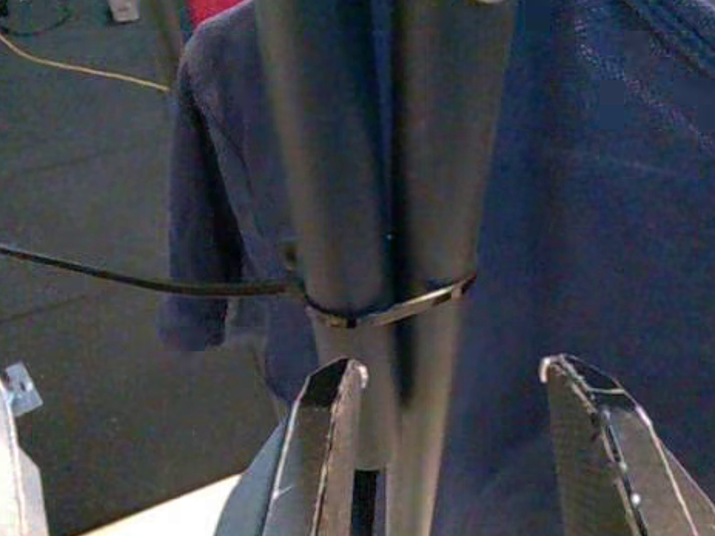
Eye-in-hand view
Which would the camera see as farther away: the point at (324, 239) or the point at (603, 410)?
the point at (324, 239)
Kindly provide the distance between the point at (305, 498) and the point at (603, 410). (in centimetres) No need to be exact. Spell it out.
four centimetres
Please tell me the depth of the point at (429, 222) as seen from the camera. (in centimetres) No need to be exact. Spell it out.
eleven centimetres
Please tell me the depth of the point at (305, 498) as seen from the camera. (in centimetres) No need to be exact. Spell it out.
seven centimetres
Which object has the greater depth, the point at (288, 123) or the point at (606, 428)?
the point at (288, 123)
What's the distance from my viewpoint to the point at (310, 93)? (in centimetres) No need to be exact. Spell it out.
ten centimetres
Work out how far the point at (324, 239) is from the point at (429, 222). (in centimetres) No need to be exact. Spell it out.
two centimetres
